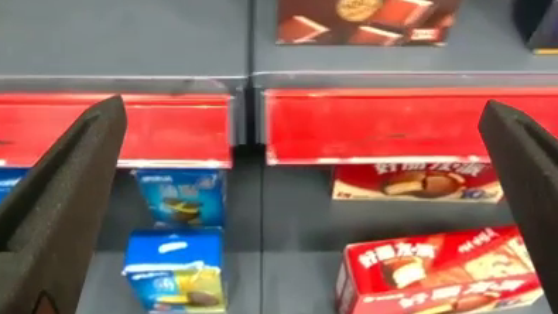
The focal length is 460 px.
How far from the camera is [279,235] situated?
61.8 cm

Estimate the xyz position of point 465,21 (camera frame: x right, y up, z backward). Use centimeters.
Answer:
(10.6, 7.7, -26.0)

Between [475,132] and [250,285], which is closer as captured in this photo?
[475,132]

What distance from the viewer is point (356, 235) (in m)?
0.62

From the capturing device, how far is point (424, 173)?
602 millimetres

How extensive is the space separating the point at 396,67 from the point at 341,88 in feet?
0.10

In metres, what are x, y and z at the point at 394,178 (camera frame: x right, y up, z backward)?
(0.151, -0.028, -0.612)

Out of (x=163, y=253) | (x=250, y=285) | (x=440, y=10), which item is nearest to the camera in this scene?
(x=440, y=10)

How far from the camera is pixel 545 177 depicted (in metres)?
0.09

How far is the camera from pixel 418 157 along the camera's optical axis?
0.812ft

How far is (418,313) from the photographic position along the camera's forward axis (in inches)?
20.98

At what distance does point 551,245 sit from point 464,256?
43.8 centimetres

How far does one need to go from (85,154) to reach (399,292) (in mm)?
443

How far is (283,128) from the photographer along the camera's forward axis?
238 millimetres

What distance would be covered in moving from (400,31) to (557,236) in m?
0.17

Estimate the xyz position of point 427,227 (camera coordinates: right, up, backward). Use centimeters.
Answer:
(19.6, -9.1, -62.2)

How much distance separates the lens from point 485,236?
0.51 m

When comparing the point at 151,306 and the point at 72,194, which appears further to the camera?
the point at 151,306

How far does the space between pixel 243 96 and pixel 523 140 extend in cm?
15.3

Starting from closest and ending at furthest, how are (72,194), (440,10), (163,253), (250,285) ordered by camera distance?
(72,194), (440,10), (163,253), (250,285)

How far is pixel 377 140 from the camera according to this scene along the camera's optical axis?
24.2 centimetres

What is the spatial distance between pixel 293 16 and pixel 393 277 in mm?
343
